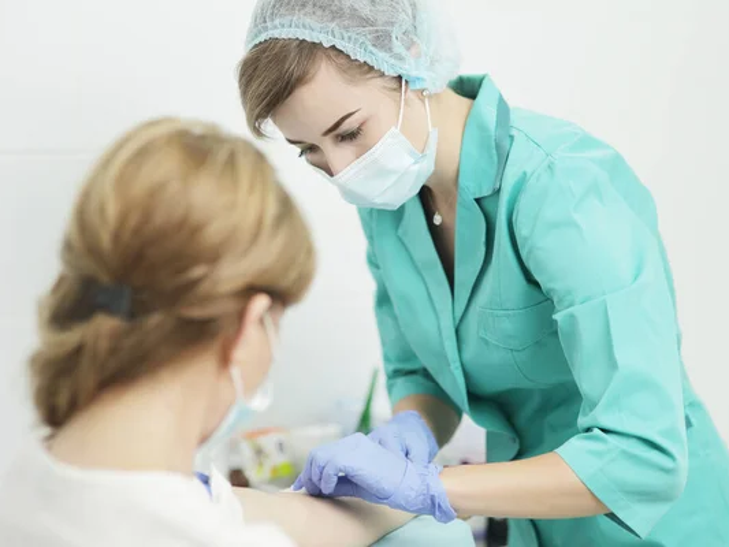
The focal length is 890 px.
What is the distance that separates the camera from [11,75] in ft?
5.87

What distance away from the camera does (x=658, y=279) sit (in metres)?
1.23

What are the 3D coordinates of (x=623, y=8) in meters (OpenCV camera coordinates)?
(0.61, -0.62, 2.09)

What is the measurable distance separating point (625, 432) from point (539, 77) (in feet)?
3.72

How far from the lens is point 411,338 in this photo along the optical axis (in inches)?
61.2

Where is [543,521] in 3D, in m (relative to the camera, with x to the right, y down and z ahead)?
(0.31, 0.43, 1.53)

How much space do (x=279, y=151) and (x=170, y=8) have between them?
364mm

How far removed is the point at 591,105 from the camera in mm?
2122

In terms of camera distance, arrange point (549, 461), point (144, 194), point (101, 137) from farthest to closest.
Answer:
point (101, 137) → point (549, 461) → point (144, 194)

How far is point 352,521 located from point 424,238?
488 mm

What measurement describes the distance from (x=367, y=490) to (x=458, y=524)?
19 centimetres

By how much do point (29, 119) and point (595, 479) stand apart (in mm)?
1308

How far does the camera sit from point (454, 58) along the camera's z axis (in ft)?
4.61

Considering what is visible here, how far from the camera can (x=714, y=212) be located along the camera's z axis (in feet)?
7.25

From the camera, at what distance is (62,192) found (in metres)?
1.86

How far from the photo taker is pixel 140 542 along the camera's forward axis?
84cm

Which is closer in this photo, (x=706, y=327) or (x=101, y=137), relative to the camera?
(x=101, y=137)

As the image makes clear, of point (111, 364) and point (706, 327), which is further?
point (706, 327)

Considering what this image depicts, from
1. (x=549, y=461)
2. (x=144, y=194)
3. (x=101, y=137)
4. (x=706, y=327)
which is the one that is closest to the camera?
(x=144, y=194)

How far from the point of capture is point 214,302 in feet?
2.84

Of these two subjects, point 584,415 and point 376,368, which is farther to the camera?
point 376,368

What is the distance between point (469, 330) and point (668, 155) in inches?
39.5

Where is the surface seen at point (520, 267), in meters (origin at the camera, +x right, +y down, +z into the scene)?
(0.23, -0.01, 1.34)
